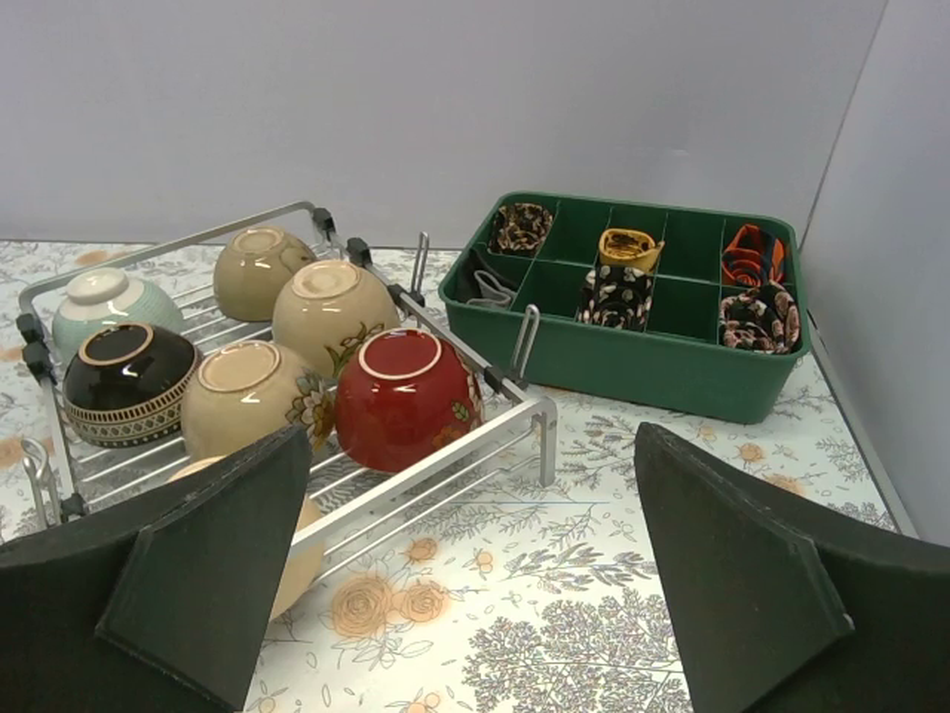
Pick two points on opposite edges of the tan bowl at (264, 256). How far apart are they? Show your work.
Real span ≈ 9.9 cm
Opposite edges: (224, 312), (286, 232)
Span in the image = √((286 - 224)² + (312 - 232)²) = 101 px
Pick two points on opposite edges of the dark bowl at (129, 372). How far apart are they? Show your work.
Real span ≈ 9.7 cm
Opposite edges: (108, 446), (145, 324)
Span in the image = √((145 - 108)² + (446 - 324)²) = 127 px
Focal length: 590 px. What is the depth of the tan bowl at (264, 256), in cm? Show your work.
Distance from the camera = focal length · real span / span in the image = 590 · 9.9 / 101 = 57.8 cm
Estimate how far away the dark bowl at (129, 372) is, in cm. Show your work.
Distance from the camera = focal length · real span / span in the image = 590 · 9.7 / 127 = 45.1 cm
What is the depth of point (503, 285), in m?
0.56
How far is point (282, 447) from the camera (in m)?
0.13
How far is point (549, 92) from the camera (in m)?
0.64
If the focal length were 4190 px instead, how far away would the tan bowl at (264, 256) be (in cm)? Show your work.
Distance from the camera = focal length · real span / span in the image = 4190 · 9.9 / 101 = 410.7 cm
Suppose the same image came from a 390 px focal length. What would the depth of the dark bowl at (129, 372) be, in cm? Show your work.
Distance from the camera = focal length · real span / span in the image = 390 · 9.7 / 127 = 29.8 cm
